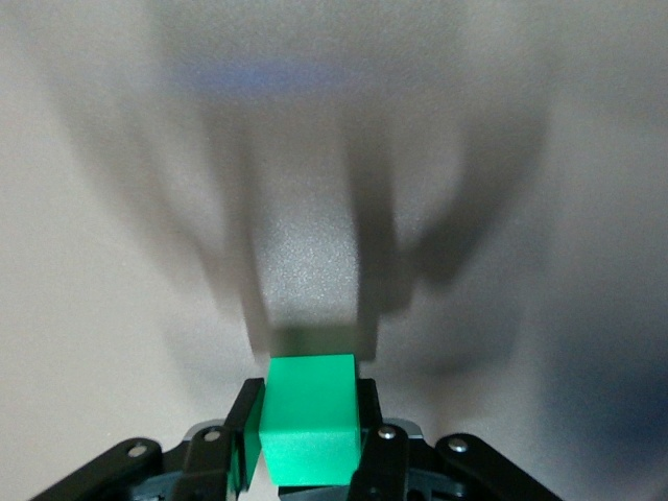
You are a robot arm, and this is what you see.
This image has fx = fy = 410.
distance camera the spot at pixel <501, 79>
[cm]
The distance between the camera and the spot at pixel <501, 79> comes out to 11.6 cm.
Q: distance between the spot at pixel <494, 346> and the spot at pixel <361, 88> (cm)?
In the real scene, the spot at pixel <494, 346> and the spot at pixel <361, 88> are separated by 12.0 cm, point to point.
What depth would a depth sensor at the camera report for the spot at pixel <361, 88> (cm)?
Looking through the camera, the spot at pixel <361, 88> is about 11.7 cm away.
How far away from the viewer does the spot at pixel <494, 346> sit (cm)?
The depth of the spot at pixel <494, 346> is 17.3 cm.
